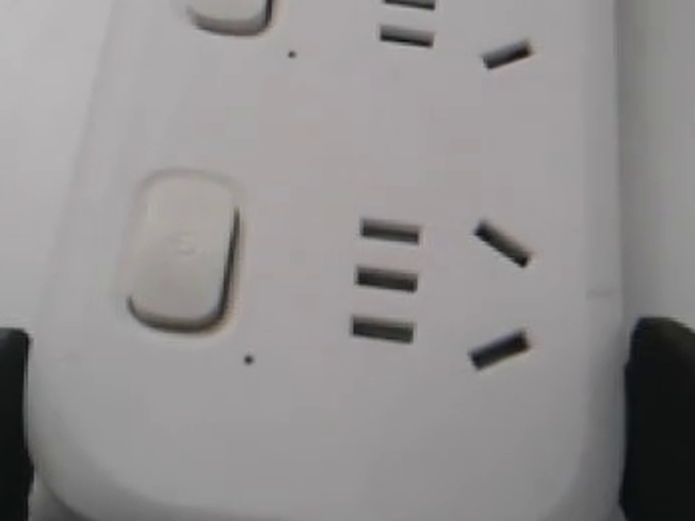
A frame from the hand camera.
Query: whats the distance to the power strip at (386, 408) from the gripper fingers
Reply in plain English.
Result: The gap from the gripper tips to the power strip at (386, 408) is around 1.2 cm.
